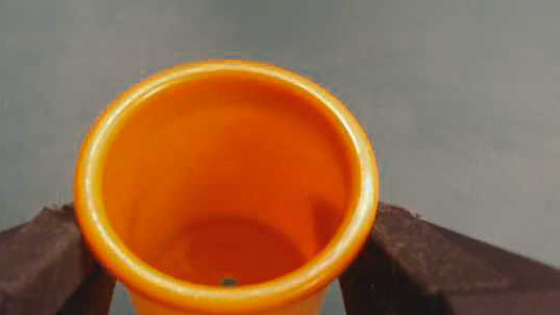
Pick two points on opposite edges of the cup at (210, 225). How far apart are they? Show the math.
Physical span: about 5.4 cm
Endpoints: (121, 281), (362, 131)
Apparent span = sqrt((362 - 121)^2 + (281 - 131)^2) = 284 px
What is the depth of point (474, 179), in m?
0.31
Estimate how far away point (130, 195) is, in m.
0.14
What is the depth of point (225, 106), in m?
0.14
